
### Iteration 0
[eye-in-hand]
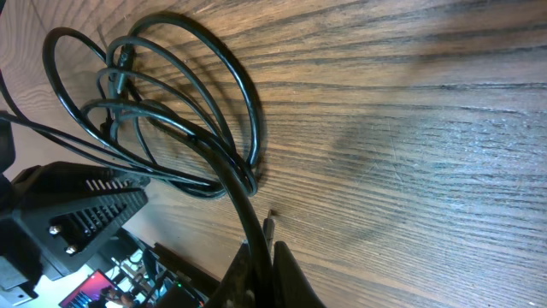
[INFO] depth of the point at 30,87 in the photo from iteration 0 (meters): 0.41
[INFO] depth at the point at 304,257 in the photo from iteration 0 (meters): 0.21

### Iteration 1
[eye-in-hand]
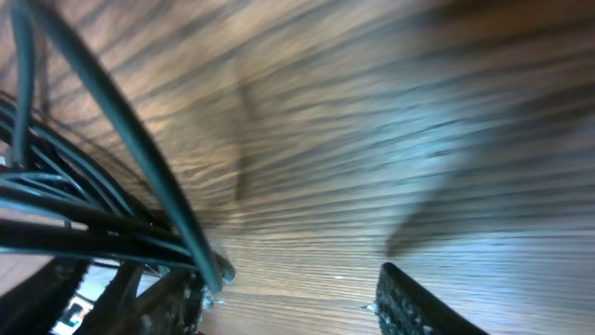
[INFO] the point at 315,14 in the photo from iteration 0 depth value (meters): 0.09

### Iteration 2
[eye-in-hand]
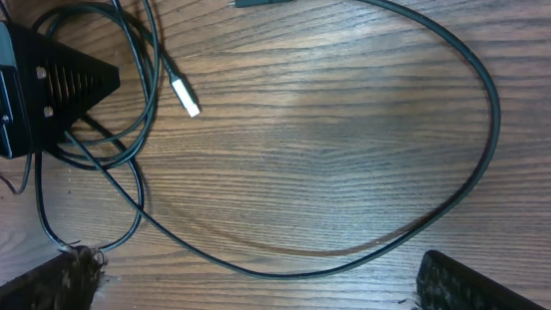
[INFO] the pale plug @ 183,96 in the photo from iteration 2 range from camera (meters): 0.23
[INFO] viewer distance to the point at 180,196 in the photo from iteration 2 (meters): 0.27
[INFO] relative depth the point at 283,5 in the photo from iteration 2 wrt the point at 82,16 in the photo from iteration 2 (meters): -0.05
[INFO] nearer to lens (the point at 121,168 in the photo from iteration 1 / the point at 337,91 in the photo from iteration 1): point at 337,91 in the photo from iteration 1
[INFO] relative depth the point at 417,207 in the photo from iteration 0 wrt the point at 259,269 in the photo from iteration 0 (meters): 0.04
